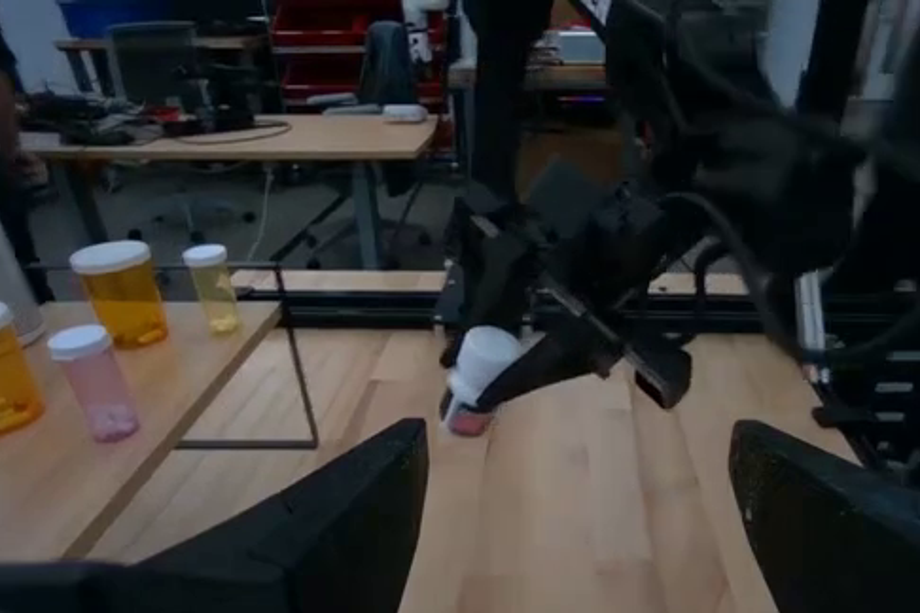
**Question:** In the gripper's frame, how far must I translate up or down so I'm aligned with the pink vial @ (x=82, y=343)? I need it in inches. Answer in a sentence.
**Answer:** In the end effector's frame, the vertical correction needed to align with the pink vial @ (x=82, y=343) is 2.0 inches down.

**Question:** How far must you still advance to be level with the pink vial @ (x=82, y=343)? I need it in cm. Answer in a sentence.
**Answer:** Projected onto the approach axis, the distance from the fingertips to the pink vial @ (x=82, y=343) comes to 20.0 centimetres.

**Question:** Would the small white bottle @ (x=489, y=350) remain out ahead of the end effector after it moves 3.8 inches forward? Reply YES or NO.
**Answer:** YES

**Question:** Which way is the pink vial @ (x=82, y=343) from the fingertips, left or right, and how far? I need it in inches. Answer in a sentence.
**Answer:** The left/right gap between the gripper fingers and the pink vial @ (x=82, y=343) measures 9.7 inches to the left.

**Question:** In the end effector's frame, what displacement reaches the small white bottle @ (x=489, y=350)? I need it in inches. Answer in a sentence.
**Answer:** Measured from the fingertips in the gripper's own frame, the small white bottle @ (x=489, y=350) lies 1.4 inches to the left, 2.6 inches down and 9.2 inches forward.

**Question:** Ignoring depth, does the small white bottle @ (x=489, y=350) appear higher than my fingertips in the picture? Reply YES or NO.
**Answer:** YES.

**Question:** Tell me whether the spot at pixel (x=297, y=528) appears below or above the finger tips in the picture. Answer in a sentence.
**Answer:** The spot at pixel (x=297, y=528) appears below the finger tips in the picture.

